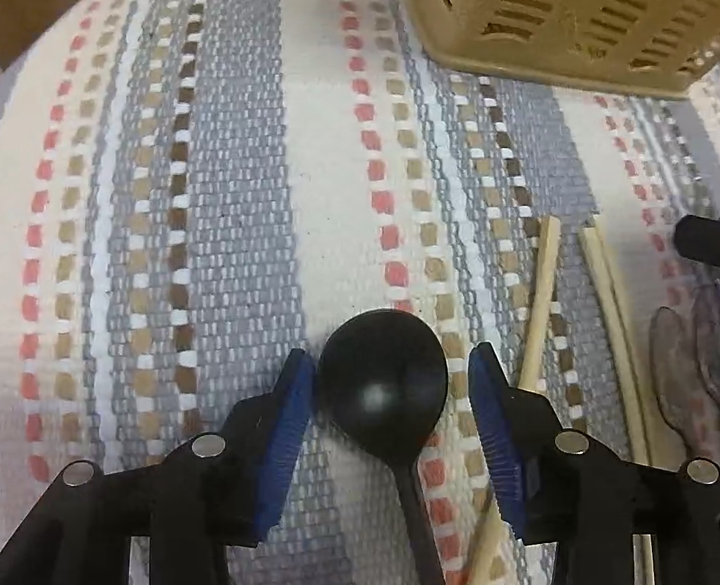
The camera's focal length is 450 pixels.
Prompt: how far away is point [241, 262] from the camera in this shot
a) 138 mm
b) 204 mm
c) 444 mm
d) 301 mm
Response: a)

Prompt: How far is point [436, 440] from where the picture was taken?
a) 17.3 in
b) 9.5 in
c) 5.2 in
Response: c)

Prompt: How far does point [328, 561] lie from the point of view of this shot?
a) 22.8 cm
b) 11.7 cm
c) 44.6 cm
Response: b)

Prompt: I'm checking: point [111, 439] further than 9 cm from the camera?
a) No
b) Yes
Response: b)

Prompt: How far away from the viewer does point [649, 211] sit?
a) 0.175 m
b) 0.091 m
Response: a)

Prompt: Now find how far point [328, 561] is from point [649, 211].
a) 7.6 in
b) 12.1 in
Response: a)

